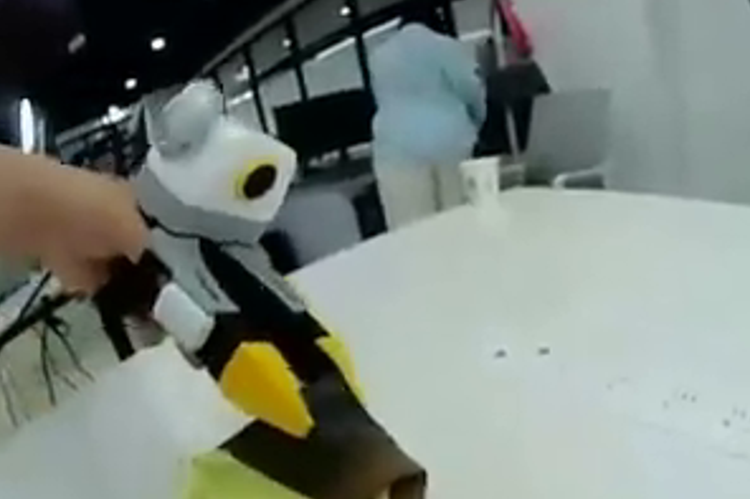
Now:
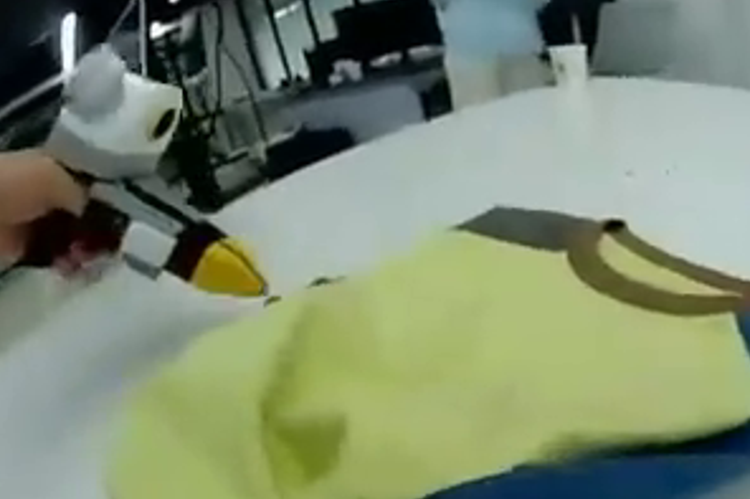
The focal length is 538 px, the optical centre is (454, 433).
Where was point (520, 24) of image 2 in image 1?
[451, 125]
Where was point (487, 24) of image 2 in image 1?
[416, 129]
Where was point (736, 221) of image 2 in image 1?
[602, 425]
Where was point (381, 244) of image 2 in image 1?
hidden
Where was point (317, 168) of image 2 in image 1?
hidden
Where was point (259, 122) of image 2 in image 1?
hidden
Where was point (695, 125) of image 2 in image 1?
[597, 258]
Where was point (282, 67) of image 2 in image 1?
hidden
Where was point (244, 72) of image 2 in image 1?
hidden
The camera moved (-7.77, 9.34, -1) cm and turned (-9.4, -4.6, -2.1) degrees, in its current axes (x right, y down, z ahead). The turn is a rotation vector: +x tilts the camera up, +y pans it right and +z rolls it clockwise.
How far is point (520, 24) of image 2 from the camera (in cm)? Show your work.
Match in image 1: (451, 125)
Lens distortion: too large to triangulate
Estimated depth ≈ 166.0 cm
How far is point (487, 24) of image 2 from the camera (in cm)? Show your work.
Match in image 1: (416, 129)
Lens distortion: too large to triangulate
Estimated depth ≈ 163.4 cm
